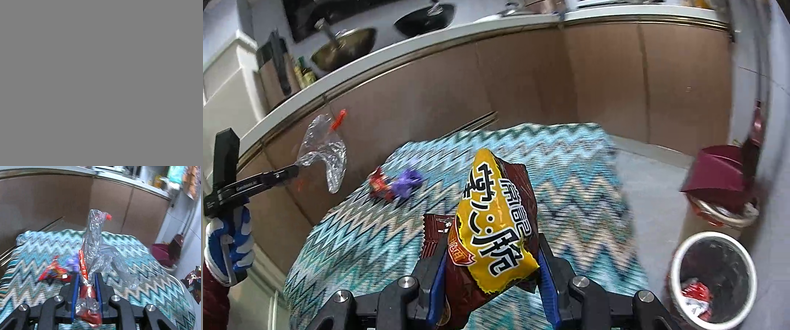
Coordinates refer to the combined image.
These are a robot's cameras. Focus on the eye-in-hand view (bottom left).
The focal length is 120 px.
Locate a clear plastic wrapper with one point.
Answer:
(98, 246)

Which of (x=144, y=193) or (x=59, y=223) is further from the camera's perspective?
(x=144, y=193)

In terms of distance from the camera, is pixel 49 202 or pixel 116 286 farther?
pixel 49 202

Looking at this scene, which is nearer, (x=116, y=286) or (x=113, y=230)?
(x=116, y=286)

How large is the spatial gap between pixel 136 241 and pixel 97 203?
84.5 cm

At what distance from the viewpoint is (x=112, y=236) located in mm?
588

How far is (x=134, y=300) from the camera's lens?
0.311 metres

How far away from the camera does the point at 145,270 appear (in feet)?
1.416

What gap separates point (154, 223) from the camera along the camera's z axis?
122.3cm

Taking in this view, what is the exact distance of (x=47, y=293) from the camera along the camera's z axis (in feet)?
0.860

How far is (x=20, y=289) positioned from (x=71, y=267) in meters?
0.162

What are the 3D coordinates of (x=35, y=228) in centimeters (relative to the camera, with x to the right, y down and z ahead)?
(-33.7, -10.4, 53.8)

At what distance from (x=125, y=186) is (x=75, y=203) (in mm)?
595

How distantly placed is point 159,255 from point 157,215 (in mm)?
521

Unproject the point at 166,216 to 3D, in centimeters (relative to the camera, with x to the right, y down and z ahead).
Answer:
(75.1, -35.0, 113.4)

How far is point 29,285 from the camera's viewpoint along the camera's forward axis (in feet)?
0.846

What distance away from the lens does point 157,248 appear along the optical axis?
994mm

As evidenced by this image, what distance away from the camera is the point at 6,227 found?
33.9 cm
